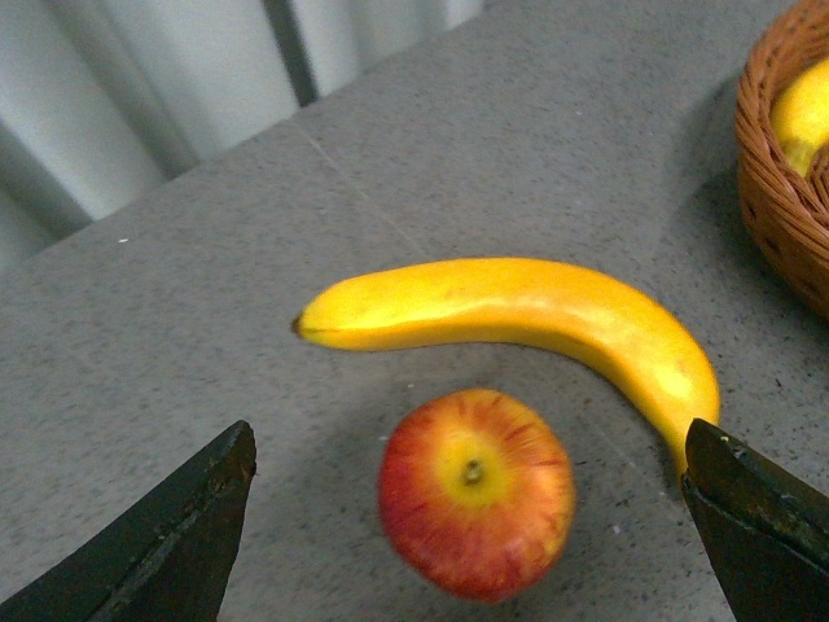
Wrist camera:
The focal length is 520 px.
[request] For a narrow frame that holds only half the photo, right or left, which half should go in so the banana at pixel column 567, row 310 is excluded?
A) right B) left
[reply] B
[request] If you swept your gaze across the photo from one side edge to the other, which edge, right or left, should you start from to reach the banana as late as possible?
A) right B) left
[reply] B
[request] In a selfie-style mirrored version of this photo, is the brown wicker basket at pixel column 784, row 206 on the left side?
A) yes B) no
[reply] A
